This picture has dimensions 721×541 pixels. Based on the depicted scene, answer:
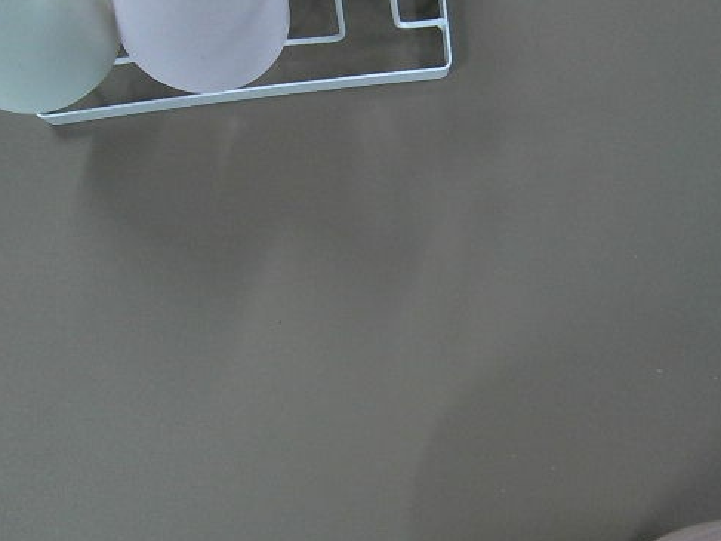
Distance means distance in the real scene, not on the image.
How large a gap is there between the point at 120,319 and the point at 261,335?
0.078 meters

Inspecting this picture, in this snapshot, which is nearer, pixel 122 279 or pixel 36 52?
pixel 36 52

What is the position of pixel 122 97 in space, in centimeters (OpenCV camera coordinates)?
(-13.1, -9.5, 38.4)

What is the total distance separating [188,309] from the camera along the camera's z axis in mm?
384

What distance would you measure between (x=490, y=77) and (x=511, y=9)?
0.133ft

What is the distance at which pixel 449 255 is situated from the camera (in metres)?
0.384

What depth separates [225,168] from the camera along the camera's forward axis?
1.271 ft

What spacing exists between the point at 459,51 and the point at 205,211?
168mm

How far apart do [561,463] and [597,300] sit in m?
0.093

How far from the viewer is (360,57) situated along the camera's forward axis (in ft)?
1.265

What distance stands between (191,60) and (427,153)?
0.151m

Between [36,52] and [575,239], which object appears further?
[575,239]

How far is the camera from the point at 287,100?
38.9 centimetres

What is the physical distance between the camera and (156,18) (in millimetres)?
258

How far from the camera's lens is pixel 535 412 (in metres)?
0.380

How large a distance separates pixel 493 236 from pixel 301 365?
0.424 feet

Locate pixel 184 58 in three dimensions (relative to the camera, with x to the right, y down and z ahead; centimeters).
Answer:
(-7.0, -8.4, 27.8)

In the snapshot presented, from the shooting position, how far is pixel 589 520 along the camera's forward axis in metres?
0.376

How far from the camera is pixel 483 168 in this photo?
38.6 centimetres

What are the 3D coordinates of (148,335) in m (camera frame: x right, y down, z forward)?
(-0.117, 0.036, 0.383)

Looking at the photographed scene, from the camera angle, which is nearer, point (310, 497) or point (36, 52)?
point (36, 52)
